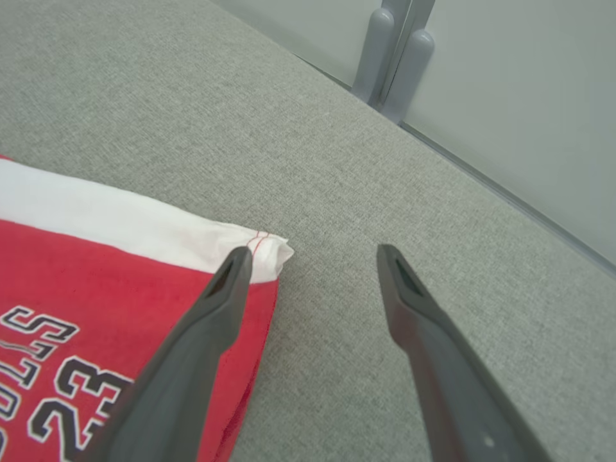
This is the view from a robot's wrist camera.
(1) How far into the scene is point (177,360), counting from the camera? No need to be exact. Don't use digits.
Solution: seven centimetres
(2) point (54,244) or point (598,25) nearer to camera
Solution: point (54,244)
(3) what's the real distance point (598,25) to point (135,149)
No need to be exact. Don't use digits.
Solution: forty-five centimetres
